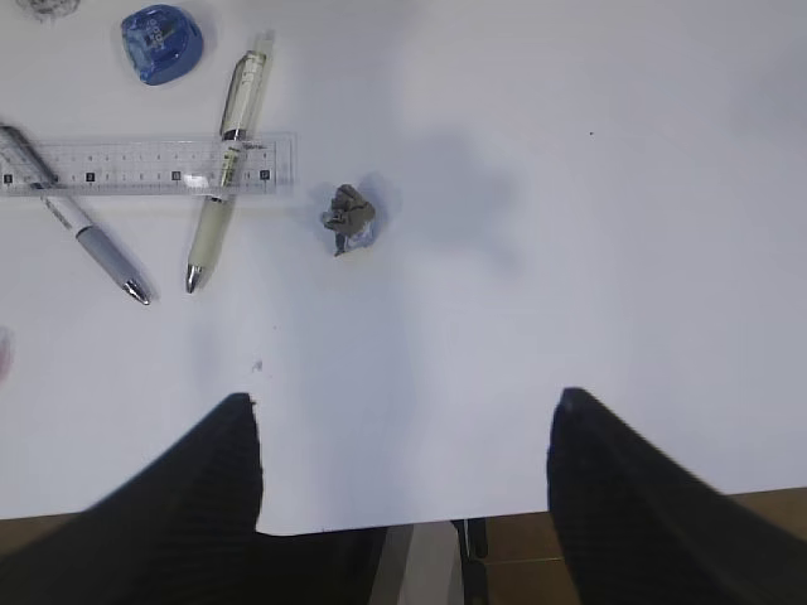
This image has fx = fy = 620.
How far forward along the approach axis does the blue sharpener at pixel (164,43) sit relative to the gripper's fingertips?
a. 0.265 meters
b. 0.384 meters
a
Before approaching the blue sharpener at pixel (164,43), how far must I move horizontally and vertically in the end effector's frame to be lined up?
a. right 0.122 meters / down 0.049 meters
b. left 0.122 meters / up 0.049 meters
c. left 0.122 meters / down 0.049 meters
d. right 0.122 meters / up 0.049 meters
b
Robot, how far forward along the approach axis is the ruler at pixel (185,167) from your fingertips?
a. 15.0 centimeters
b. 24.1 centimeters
b
